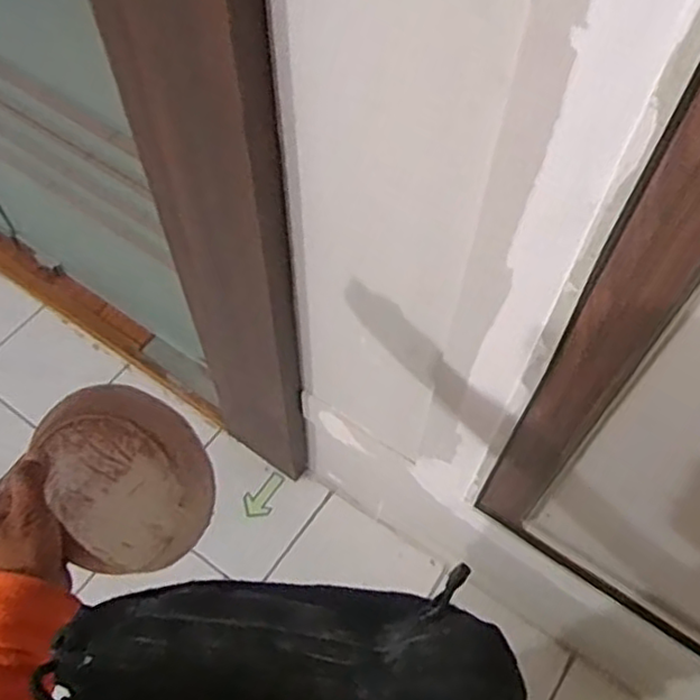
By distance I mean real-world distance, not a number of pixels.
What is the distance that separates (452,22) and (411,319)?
40.6 centimetres

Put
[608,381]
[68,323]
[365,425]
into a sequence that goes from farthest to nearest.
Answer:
[68,323] → [365,425] → [608,381]

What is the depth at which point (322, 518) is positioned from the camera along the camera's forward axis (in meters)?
1.612

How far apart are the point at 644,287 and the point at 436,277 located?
0.807 ft

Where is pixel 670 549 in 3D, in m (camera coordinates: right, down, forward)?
(0.406, 0.252, 0.911)

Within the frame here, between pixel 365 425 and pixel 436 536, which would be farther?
pixel 436 536

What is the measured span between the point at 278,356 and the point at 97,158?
3.843 ft

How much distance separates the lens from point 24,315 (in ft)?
6.235

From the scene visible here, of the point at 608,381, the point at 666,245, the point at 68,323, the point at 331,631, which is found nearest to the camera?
the point at 331,631

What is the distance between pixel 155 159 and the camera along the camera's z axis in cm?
93.0

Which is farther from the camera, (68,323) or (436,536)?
(68,323)

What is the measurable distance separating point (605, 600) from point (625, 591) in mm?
315

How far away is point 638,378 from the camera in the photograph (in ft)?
2.327

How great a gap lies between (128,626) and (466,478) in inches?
31.26

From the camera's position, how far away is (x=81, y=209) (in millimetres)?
2064

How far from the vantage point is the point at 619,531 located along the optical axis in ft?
3.355

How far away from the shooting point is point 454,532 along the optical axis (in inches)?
59.75

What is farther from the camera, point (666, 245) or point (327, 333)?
point (327, 333)

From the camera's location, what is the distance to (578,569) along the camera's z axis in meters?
1.141

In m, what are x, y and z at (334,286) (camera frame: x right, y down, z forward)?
(-0.020, -0.085, 0.964)

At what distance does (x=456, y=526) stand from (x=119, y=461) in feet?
3.158

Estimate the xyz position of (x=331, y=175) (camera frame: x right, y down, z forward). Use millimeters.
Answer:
(-21, -195, 804)

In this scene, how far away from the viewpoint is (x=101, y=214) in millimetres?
2090
